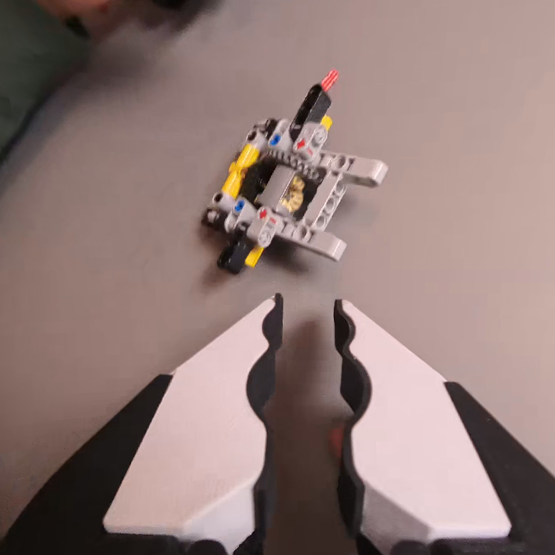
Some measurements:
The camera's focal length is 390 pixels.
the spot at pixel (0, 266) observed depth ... 30 cm
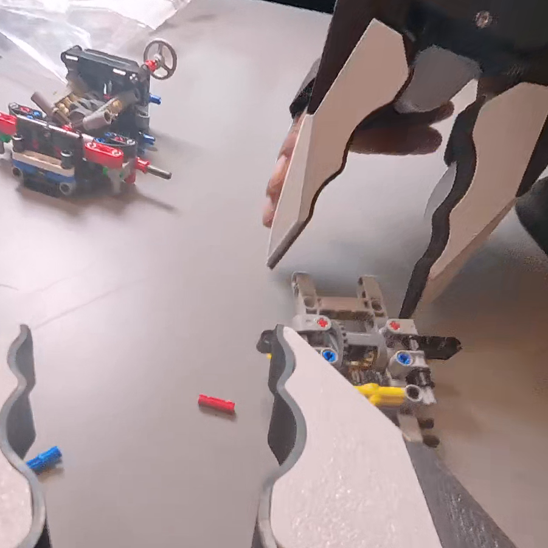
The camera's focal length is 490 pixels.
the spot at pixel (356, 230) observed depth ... 33 cm
